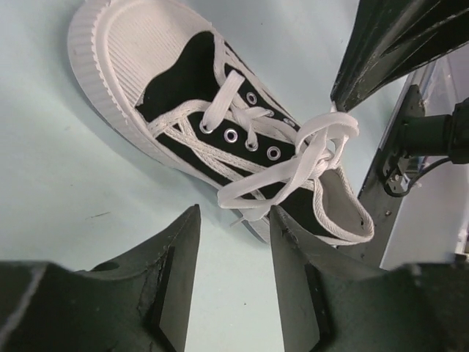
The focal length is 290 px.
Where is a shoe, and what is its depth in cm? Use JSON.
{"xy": [162, 76], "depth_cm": 16.0}
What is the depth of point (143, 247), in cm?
9.1
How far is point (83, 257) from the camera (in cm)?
17.3
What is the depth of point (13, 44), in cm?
14.8
